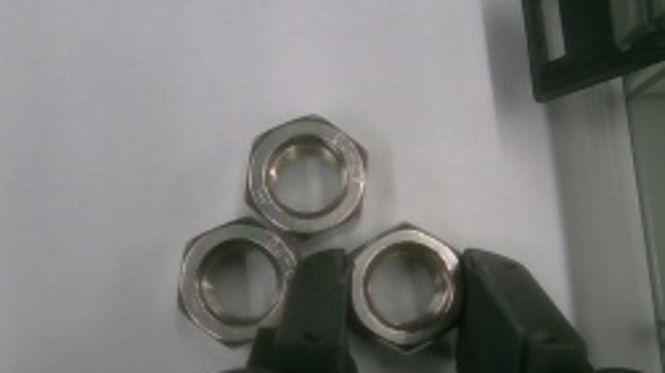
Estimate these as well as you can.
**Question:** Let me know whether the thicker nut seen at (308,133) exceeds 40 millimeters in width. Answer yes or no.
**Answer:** no

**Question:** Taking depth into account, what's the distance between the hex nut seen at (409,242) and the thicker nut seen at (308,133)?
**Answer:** 29 millimeters

